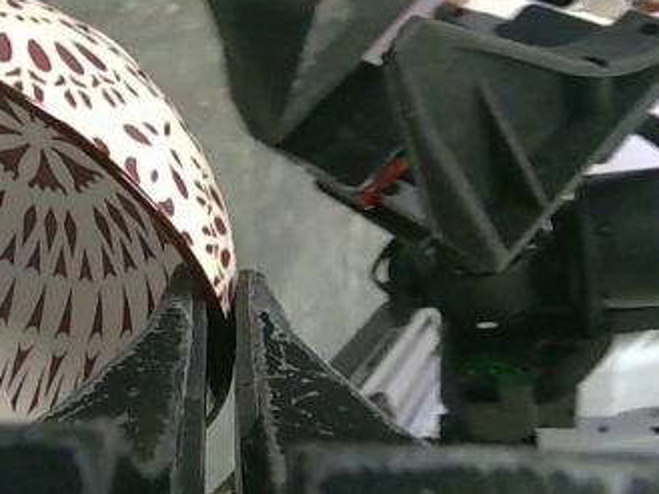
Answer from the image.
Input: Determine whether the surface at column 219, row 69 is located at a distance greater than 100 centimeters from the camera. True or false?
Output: False
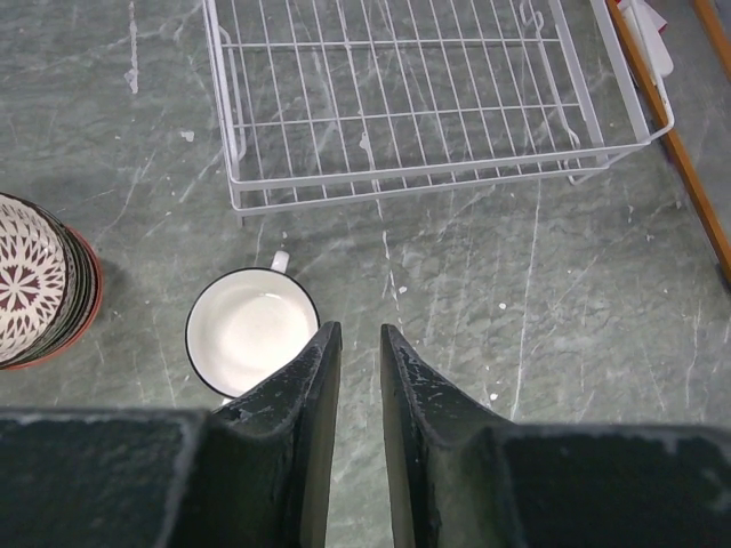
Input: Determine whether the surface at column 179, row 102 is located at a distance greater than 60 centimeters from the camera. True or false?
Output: False
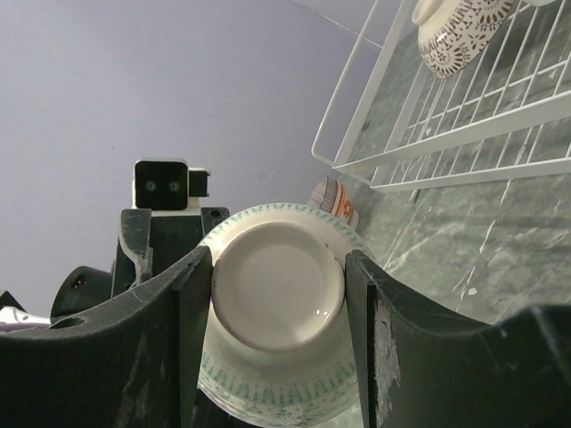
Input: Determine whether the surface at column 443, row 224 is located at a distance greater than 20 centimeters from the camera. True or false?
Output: True
